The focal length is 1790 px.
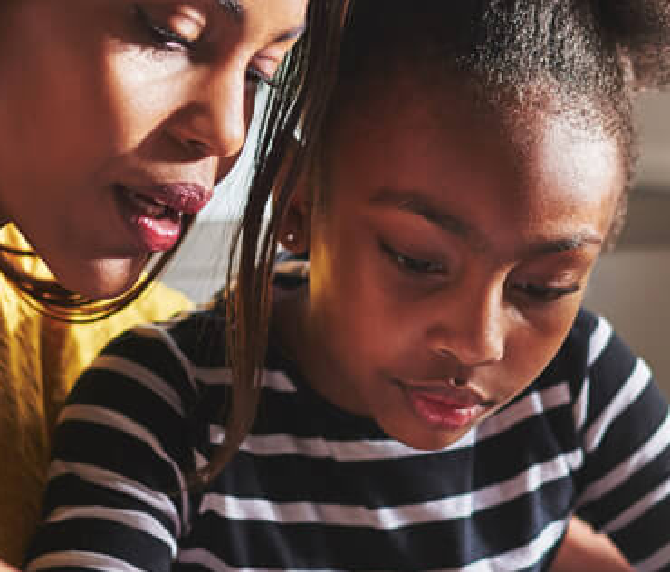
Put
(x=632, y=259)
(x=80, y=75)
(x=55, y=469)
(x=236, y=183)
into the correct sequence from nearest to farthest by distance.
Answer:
1. (x=80, y=75)
2. (x=55, y=469)
3. (x=236, y=183)
4. (x=632, y=259)

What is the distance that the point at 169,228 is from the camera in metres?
0.84

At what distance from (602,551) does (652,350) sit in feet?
2.13

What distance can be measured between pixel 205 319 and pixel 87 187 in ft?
0.79

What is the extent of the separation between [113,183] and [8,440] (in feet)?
0.68

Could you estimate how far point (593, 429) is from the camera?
3.51 feet

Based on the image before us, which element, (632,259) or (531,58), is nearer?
(531,58)

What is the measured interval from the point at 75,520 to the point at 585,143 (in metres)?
0.33

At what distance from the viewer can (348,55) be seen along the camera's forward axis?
0.98 metres

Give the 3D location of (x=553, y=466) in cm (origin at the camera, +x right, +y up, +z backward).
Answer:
(13, -11, -106)

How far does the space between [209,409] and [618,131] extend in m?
0.27

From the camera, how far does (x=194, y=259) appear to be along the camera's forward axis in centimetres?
148

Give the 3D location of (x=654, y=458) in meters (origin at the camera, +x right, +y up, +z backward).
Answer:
(0.19, -0.10, -1.07)

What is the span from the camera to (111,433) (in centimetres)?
94

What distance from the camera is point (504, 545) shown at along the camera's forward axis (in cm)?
105

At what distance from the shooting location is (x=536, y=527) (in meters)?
1.06

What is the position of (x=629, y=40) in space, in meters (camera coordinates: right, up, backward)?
(0.16, 0.14, -1.03)

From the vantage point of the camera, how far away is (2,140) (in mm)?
819

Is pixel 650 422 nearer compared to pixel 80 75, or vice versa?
pixel 80 75

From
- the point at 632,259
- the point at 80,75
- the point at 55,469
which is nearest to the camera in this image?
the point at 80,75

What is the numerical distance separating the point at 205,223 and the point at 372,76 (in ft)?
1.81

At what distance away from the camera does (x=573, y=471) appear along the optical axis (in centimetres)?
107
